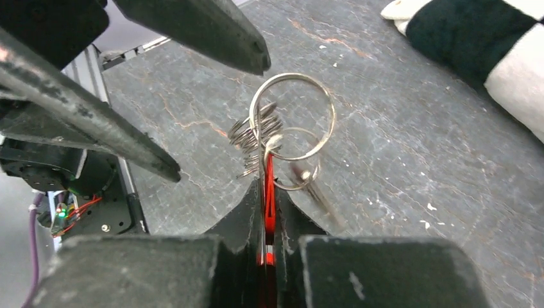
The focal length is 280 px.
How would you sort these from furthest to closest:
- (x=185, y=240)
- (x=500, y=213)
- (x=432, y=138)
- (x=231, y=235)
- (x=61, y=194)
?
1. (x=61, y=194)
2. (x=432, y=138)
3. (x=500, y=213)
4. (x=231, y=235)
5. (x=185, y=240)

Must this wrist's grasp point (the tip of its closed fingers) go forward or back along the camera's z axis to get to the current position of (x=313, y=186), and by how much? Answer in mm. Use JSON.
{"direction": "forward", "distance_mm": 240}

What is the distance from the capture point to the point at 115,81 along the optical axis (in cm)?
51.5

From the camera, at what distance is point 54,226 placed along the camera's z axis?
39.5 cm

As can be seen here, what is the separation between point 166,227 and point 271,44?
14.12 inches

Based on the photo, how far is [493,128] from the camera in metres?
0.39

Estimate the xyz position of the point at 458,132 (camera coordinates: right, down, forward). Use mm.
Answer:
(270, -32, 395)

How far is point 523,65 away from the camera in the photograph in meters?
0.30

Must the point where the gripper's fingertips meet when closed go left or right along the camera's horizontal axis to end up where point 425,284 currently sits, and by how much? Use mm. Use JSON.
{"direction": "right", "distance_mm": 19}

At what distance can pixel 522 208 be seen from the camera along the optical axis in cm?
34.4

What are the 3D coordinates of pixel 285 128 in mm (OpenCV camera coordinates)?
(22, -41, 429)

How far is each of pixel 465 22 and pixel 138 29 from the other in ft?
1.89

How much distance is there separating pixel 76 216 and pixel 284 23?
476 mm

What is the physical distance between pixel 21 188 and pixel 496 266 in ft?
2.21

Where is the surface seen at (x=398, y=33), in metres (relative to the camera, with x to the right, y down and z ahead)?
(0.224, -0.213, 0.484)

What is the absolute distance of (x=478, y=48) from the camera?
33.9 cm

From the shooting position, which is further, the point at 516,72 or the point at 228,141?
the point at 228,141

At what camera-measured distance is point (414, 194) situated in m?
0.37

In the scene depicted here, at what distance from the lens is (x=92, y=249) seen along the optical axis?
33 mm

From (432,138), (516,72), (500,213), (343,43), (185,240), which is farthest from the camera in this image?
(343,43)

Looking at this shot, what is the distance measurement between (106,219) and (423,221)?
0.43 meters

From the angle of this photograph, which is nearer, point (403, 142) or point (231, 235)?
point (231, 235)

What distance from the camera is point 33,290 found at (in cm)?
36.6

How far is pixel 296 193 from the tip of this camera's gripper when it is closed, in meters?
0.24

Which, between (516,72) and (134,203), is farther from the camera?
(134,203)

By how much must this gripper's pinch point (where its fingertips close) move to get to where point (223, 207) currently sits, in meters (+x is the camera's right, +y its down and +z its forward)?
(-0.064, 0.057, 0.239)

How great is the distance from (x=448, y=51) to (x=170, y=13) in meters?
0.41
